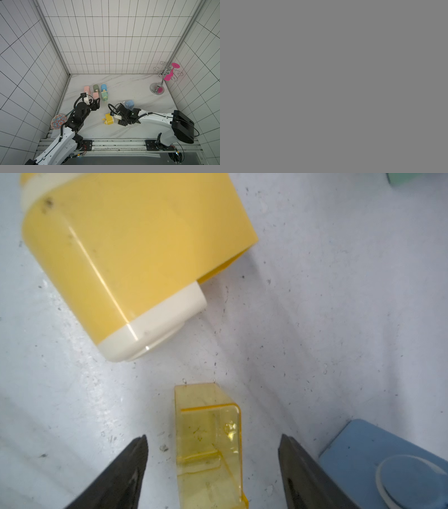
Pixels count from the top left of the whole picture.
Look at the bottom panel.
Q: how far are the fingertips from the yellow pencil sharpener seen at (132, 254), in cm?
8.9cm

